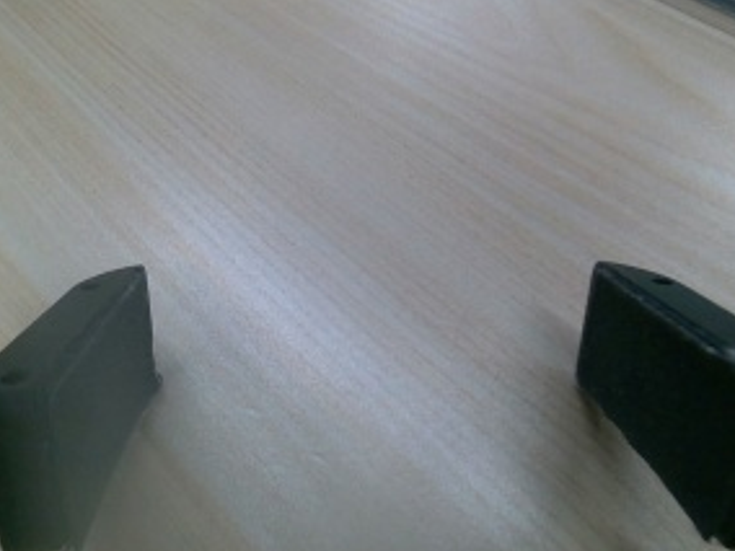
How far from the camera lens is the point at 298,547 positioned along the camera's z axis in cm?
8.9

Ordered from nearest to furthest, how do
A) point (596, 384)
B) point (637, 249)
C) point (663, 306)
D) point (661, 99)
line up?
point (663, 306), point (596, 384), point (637, 249), point (661, 99)

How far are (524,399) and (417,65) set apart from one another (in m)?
0.09

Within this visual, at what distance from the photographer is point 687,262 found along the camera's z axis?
11.9cm

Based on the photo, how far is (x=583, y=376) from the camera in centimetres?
10.4

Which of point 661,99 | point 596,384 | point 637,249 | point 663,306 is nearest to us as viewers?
point 663,306

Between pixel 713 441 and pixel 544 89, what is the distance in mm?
97

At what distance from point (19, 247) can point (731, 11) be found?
187mm

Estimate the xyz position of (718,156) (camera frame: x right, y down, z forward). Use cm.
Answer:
(7.9, -2.7, 13.3)

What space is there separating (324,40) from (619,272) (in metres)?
0.10

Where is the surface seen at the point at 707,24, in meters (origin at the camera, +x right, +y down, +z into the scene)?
(0.089, -0.066, 0.154)

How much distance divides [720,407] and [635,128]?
0.288ft

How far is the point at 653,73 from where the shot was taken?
5.71 inches

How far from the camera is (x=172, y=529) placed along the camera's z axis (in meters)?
0.09

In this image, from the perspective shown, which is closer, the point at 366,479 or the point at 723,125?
the point at 366,479

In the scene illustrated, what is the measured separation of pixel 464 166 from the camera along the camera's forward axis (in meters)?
0.13

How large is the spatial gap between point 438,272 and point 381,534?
0.05 m

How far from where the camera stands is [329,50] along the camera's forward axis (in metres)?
0.14

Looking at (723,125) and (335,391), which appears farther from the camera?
(723,125)

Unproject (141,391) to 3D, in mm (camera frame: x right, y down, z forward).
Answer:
(-36, 19, 87)

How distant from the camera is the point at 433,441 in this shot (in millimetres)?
99

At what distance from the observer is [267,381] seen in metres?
0.10
